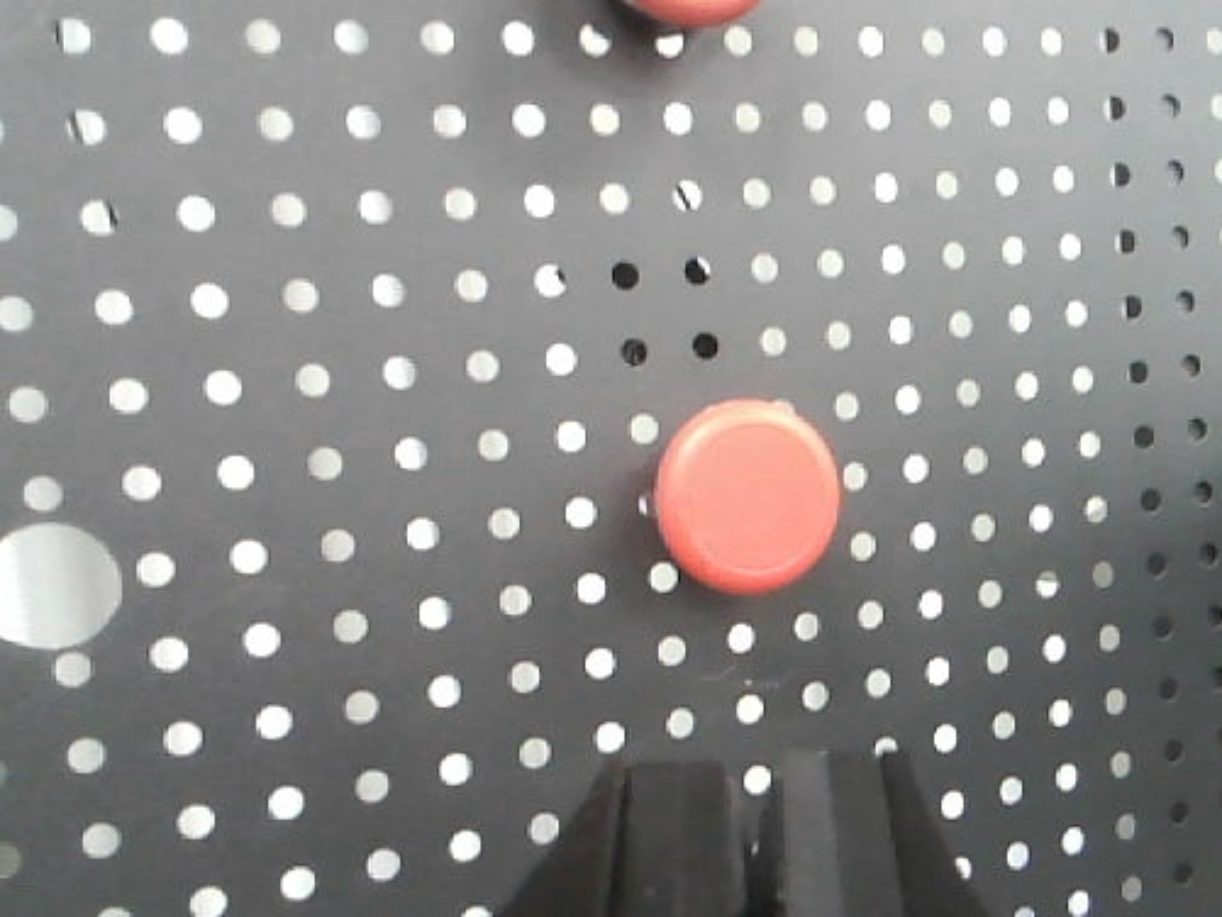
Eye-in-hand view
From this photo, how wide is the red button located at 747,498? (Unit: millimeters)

That'd be about 38 millimeters.

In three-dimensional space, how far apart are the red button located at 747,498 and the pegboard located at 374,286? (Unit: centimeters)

8.3 centimeters

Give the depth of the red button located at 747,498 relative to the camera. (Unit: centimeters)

The camera is 24.1 centimeters from the red button located at 747,498.

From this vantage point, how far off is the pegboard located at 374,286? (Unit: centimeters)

About 23.2 centimeters.

